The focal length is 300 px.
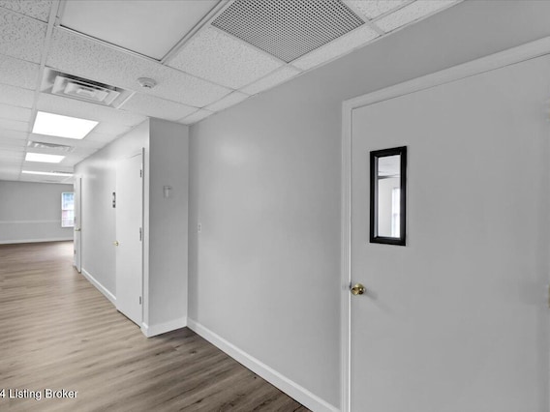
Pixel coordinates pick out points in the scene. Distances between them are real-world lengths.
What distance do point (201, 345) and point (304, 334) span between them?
4.99ft

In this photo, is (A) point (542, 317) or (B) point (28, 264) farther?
(B) point (28, 264)

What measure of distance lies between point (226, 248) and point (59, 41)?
2.10 meters

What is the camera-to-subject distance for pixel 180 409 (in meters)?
2.30

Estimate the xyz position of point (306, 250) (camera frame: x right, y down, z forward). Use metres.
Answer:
(0.24, 0.35, 2.33)

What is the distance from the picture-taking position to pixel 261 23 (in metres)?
1.74

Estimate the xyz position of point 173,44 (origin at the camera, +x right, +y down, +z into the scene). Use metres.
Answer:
(-0.65, -1.03, 1.96)

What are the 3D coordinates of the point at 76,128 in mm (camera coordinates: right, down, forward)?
(-2649, -1037, 4094)

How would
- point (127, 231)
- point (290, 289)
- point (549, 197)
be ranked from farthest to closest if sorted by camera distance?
point (127, 231) → point (290, 289) → point (549, 197)

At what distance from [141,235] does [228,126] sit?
1715mm

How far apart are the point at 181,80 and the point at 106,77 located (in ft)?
1.91

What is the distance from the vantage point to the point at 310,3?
1567 millimetres

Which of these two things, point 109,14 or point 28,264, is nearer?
point 109,14

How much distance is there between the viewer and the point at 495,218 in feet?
4.60

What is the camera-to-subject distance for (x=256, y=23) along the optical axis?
1.74 m

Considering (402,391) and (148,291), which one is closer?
(402,391)

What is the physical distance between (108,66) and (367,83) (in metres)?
1.84

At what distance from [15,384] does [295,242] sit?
8.64ft

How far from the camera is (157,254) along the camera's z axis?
142 inches

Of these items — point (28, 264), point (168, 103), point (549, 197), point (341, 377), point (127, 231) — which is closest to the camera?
point (549, 197)

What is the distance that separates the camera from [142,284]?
3679 mm

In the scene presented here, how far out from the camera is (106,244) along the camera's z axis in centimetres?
519

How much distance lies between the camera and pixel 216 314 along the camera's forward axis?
3334 mm
